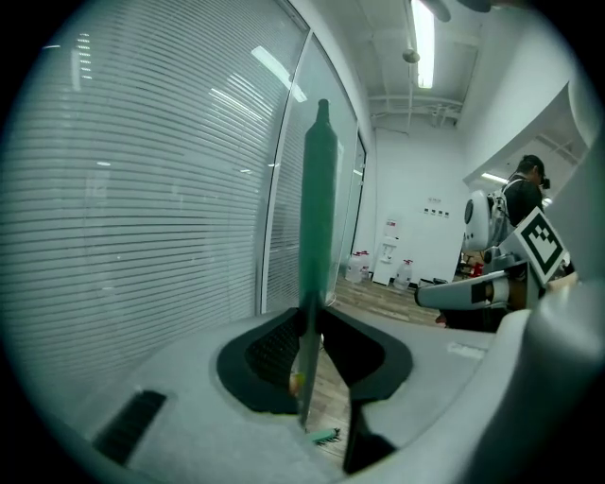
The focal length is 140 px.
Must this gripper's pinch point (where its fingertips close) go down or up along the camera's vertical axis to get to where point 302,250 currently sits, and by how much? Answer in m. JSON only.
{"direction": "up", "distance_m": 0.047}

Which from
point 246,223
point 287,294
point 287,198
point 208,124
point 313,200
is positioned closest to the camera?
point 313,200

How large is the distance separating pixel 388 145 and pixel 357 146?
1.015m

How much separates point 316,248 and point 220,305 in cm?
63.6

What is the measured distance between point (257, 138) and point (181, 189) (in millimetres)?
366

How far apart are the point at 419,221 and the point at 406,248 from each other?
55.6 cm

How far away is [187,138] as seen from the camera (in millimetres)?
296

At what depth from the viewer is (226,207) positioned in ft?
1.570

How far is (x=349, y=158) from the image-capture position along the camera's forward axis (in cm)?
143.0

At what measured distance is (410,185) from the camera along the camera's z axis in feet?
7.396

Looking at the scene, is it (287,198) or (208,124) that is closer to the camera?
(208,124)

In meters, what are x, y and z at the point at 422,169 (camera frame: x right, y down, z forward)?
(2.210, -1.329, 2.104)

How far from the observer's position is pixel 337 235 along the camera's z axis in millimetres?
1593

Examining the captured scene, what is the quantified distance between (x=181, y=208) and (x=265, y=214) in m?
0.347

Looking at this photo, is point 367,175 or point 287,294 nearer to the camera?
point 287,294

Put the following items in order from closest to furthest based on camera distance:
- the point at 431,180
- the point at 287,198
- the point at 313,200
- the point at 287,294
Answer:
the point at 313,200
the point at 287,198
the point at 287,294
the point at 431,180

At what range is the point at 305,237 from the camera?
3.40 inches

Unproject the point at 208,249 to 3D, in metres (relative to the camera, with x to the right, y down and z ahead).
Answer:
(-0.343, 0.034, 0.449)

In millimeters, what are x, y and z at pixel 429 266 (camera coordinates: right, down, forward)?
(2325, 499, 2161)

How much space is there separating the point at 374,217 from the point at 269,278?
2.521 metres

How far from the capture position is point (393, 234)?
2389 mm

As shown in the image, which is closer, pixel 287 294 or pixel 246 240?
pixel 246 240

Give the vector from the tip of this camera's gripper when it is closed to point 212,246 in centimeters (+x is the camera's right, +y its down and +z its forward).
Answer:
(-34.3, -2.9, 35.0)

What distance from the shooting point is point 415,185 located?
220.8 cm

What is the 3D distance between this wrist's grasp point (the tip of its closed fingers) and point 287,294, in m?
0.919

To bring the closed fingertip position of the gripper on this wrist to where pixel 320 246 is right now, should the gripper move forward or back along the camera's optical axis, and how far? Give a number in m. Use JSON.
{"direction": "back", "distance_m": 0.024}

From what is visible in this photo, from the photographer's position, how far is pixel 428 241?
2.158 m
